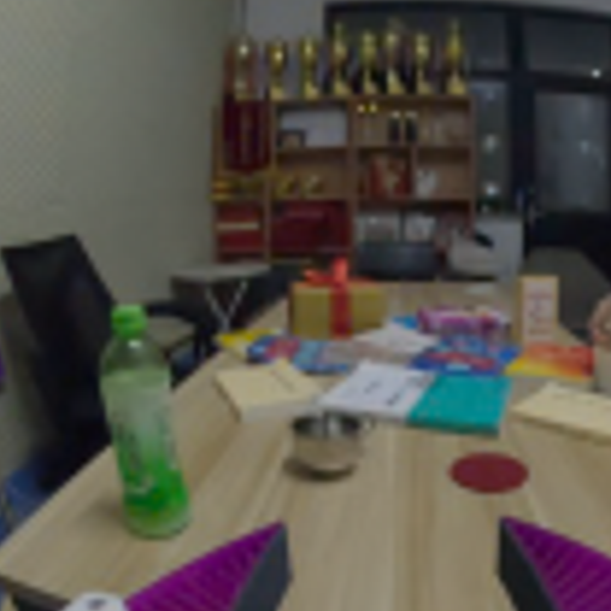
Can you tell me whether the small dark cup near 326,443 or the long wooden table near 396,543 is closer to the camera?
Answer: The long wooden table.
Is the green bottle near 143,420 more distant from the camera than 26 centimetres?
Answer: Yes.
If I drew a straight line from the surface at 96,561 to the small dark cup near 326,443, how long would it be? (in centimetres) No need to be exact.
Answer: About 27 centimetres.
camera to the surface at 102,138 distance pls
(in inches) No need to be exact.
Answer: About 85 inches.
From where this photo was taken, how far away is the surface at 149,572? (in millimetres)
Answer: About 395 millimetres.
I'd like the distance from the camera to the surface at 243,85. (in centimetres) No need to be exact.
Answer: About 336 centimetres.
